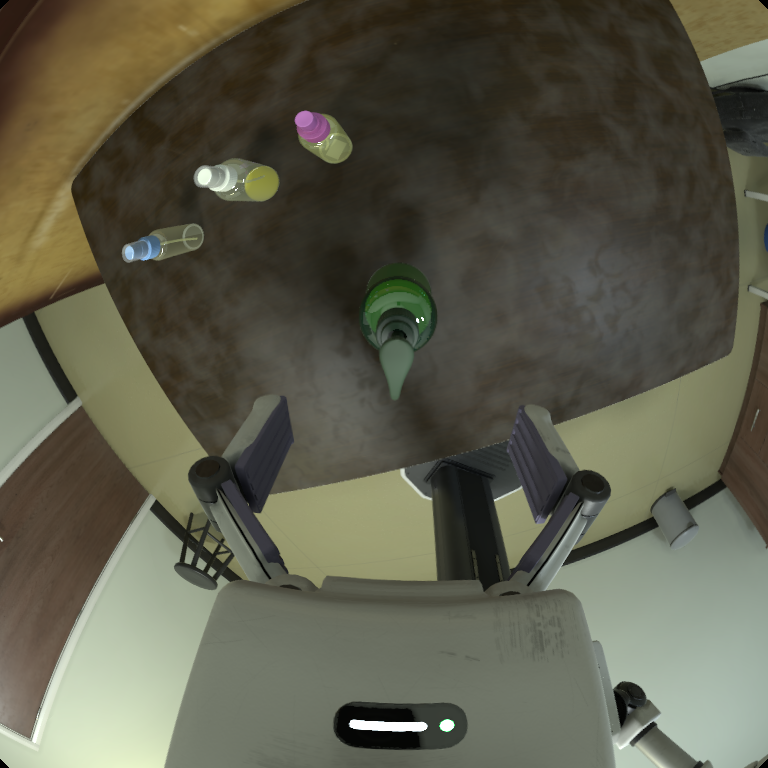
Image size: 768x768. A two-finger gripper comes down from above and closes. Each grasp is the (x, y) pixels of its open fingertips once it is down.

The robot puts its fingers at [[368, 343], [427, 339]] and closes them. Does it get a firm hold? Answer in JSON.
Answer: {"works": true}

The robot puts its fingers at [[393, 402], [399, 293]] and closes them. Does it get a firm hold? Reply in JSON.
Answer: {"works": true}

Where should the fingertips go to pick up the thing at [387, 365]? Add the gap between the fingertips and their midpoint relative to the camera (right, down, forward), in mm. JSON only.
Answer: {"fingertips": [[367, 352], [427, 352]], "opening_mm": 41, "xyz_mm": [9, -22, 223]}

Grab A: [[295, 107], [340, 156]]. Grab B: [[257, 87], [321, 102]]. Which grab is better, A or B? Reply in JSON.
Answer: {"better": "A", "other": "misses"}

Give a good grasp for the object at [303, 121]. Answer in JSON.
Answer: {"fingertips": [[288, 139], [344, 121]]}

